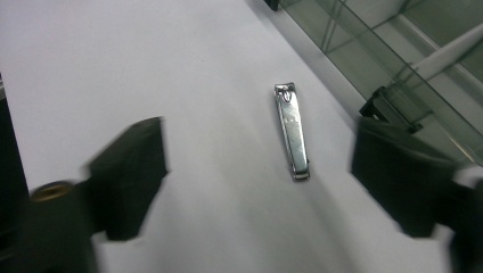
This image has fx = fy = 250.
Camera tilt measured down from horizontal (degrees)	69
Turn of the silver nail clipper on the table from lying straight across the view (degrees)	81
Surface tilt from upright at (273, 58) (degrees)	90
